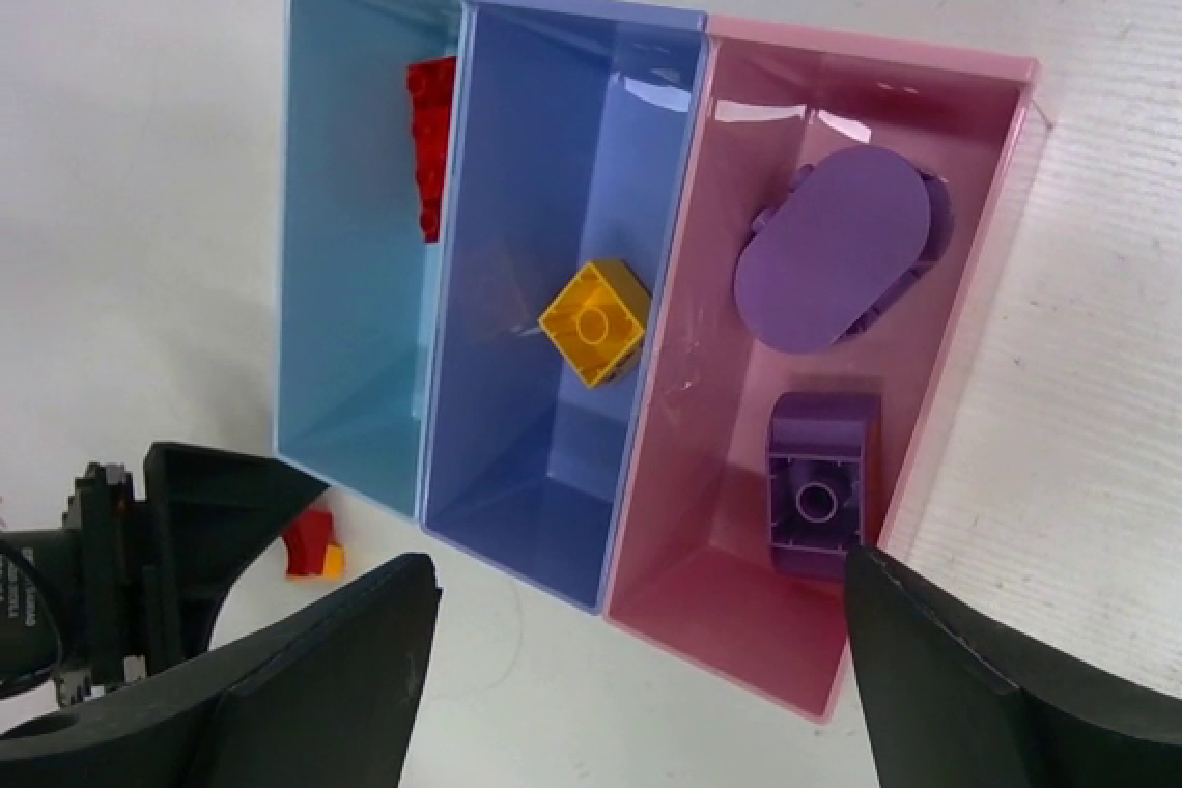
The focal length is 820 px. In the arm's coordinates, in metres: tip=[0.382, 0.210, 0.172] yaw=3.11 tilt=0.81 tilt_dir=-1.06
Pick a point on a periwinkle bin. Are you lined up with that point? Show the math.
Periwinkle bin: at (577, 86)
Going straight down, the gripper lands at: (833, 452)
Offset right in the picture ~ -0.089 m
Offset up in the picture ~ 0.115 m
Picture right, in the arm's axes = (cos(yaw), sin(yaw)) = (cos(3.11), sin(3.11)) = (-1.000, 0.032)
Picture up, in the arm's axes = (-sin(yaw), cos(yaw)) = (-0.032, -1.000)
Move = offset right * picture right + offset up * picture up = -0.089 * (-1.000, 0.032) + 0.115 * (-0.032, -1.000) = (0.085, -0.118) m
Goal = tip + move = (0.382, 0.210) + (0.085, -0.118) = (0.467, 0.092) m
Length of the move = sqrt(0.085**2 + (-0.118)**2) = 0.145 m
Lined up (within 0.02 m)? 0.145 >= 0.02, so no
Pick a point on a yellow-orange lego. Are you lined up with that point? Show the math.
Yellow-orange lego: at (596, 318)
Going straight down, the gripper lands at: (833, 452)
Offset right in the picture ~ -0.084 m
Offset up in the picture ~ 0.039 m
Picture right, in the arm's axes = (cos(yaw), sin(yaw)) = (cos(3.11), sin(3.11)) = (-1.000, 0.032)
Picture up, in the arm's axes = (-sin(yaw), cos(yaw)) = (-0.032, -1.000)
Move = offset right * picture right + offset up * picture up = -0.084 * (-1.000, 0.032) + 0.039 * (-0.032, -1.000) = (0.083, -0.042) m
Goal = tip + move = (0.382, 0.210) + (0.083, -0.042) = (0.465, 0.168) m
Length of the move = sqrt(0.083**2 + (-0.042)**2) = 0.093 m
Lined up (within 0.02 m)? 0.093 >= 0.02, so no
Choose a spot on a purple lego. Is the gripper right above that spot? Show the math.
Purple lego: at (826, 500)
Going straight down, the gripper lands at: (833, 452)
Offset right in the picture ~ -0.004 m
Offset up in the picture ~ -0.017 m
Picture right, in the arm's axes = (cos(yaw), sin(yaw)) = (cos(3.11), sin(3.11)) = (-1.000, 0.032)
Picture up, in the arm's axes = (-sin(yaw), cos(yaw)) = (-0.032, -1.000)
Move = offset right * picture right + offset up * picture up = -0.004 * (-1.000, 0.032) + (-0.017) * (-0.032, -1.000) = (0.005, 0.017) m
Goal = tip + move = (0.382, 0.210) + (0.005, 0.017) = (0.387, 0.227) m
Length of the move = sqrt(0.005**2 + 0.017**2) = 0.018 m
Lined up (within 0.02 m)? 0.018 < 0.02, so yes
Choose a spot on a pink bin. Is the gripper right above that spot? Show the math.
Pink bin: at (795, 96)
Going straight down, the gripper lands at: (833, 452)
Offset right in the picture ~ -0.015 m
Offset up in the picture ~ 0.104 m
Picture right, in the arm's axes = (cos(yaw), sin(yaw)) = (cos(3.11), sin(3.11)) = (-1.000, 0.032)
Picture up, in the arm's axes = (-sin(yaw), cos(yaw)) = (-0.032, -1.000)
Move = offset right * picture right + offset up * picture up = -0.015 * (-1.000, 0.032) + 0.104 * (-0.032, -1.000) = (0.012, -0.104) m
Goal = tip + move = (0.382, 0.210) + (0.012, -0.104) = (0.394, 0.106) m
Length of the move = sqrt(0.012**2 + (-0.104)**2) = 0.105 m
Lined up (within 0.02 m)? 0.105 >= 0.02, so no
